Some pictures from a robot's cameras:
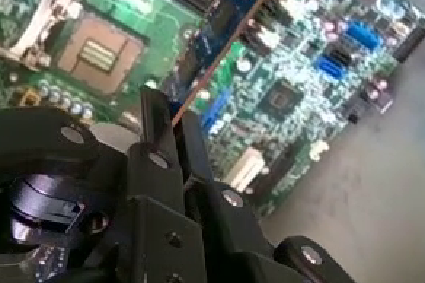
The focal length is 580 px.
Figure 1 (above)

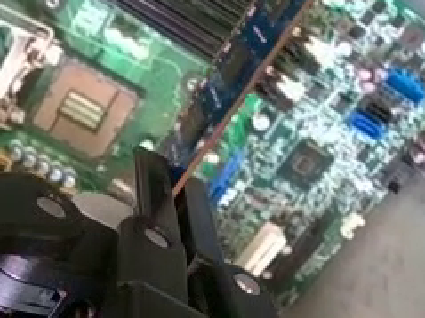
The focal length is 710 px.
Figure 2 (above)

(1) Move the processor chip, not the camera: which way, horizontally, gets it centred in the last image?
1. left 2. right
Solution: 2
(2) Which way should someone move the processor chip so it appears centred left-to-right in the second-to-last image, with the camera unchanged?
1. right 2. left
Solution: 1
